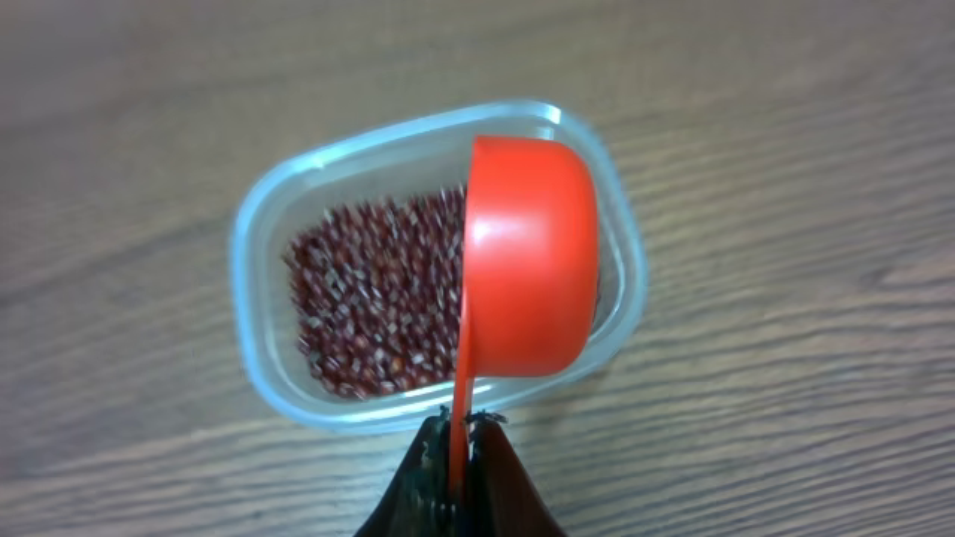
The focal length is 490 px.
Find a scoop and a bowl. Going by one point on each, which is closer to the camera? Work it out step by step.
Scoop: pixel (531, 223), depth ≈ 9.7 cm
Bowl: pixel (406, 158), depth ≈ 21.2 cm
Depths: 9.7 < 21.2
Answer: scoop
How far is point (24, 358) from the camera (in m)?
0.26
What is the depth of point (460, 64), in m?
0.30
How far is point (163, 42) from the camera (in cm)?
31.9
